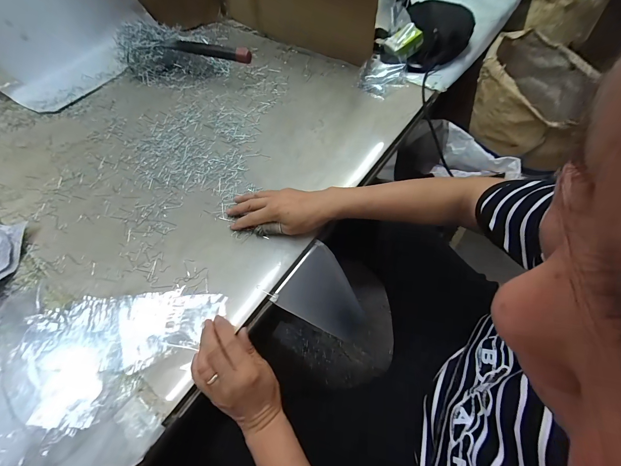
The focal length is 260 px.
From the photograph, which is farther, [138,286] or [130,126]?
[130,126]

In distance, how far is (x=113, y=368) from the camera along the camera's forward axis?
325 mm

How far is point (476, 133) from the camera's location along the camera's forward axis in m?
0.84

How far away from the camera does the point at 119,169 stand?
1.646ft

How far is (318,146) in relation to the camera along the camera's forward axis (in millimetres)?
517

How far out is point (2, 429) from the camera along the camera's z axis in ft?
0.92

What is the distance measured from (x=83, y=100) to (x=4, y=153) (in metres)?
0.20

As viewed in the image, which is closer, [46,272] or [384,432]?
[46,272]

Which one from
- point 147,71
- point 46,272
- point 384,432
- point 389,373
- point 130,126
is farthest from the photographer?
point 384,432

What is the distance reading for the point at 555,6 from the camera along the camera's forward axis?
3.627ft

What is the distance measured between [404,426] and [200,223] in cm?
75.5

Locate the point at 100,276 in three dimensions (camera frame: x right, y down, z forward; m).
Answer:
(-0.312, 0.064, 0.391)

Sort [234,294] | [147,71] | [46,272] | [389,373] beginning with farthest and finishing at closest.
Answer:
[147,71] → [389,373] → [46,272] → [234,294]

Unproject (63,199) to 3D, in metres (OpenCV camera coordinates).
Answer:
(-0.443, -0.060, 0.473)

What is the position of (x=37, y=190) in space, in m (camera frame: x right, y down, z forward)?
(-0.505, -0.078, 0.487)

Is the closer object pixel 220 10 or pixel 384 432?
pixel 384 432

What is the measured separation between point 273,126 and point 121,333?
0.44 meters

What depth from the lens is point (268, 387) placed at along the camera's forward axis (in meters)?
0.32

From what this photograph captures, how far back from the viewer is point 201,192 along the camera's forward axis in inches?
18.37

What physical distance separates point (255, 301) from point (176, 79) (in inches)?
24.01

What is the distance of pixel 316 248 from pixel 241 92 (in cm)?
44.5

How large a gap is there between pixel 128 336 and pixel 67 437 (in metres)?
0.11

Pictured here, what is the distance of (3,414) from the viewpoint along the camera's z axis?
288 millimetres
